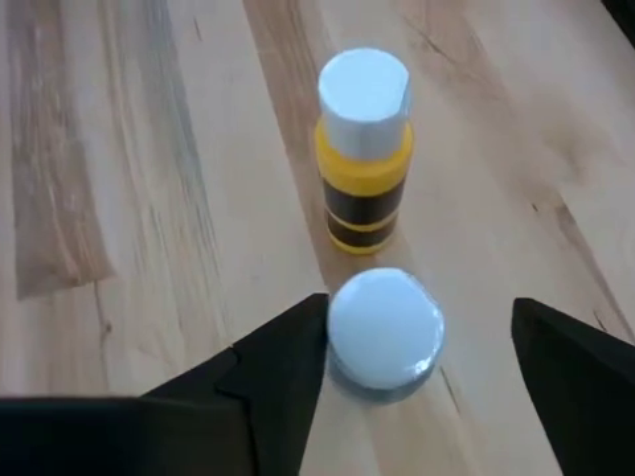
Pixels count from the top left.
Operator: Sliding a ruler held flat across the picture from its bottom edge upward, which of the yellow bottle at pixel column 361, row 164 or the small white-capped bottle at pixel column 382, row 328 does the ruler reach first?
Robot: The small white-capped bottle.
Operator: Once the picture is rotated 180 degrees, which would have the larger top-origin y pixel value, the yellow bottle at pixel column 361, row 164 or the small white-capped bottle at pixel column 382, row 328?
Robot: The yellow bottle.
